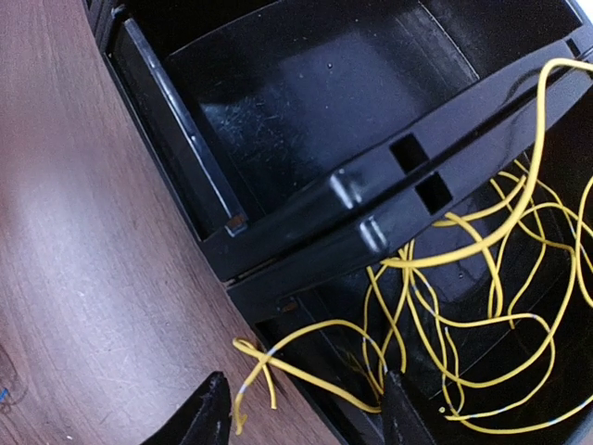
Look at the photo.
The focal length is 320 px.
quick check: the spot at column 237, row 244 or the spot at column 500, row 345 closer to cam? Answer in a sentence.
When the spot at column 237, row 244 and the spot at column 500, row 345 are compared by distance to the camera, the closer is the spot at column 237, row 244.
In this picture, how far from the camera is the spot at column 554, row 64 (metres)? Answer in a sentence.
The spot at column 554, row 64 has a depth from the camera of 0.065 meters.
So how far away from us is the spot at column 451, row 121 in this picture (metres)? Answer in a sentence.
The spot at column 451, row 121 sits 0.064 meters from the camera.
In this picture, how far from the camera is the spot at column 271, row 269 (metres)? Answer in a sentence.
From the viewpoint of this photo, the spot at column 271, row 269 is 0.083 meters away.
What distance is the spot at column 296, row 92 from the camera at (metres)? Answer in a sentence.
As far as I can tell, the spot at column 296, row 92 is 0.140 meters from the camera.
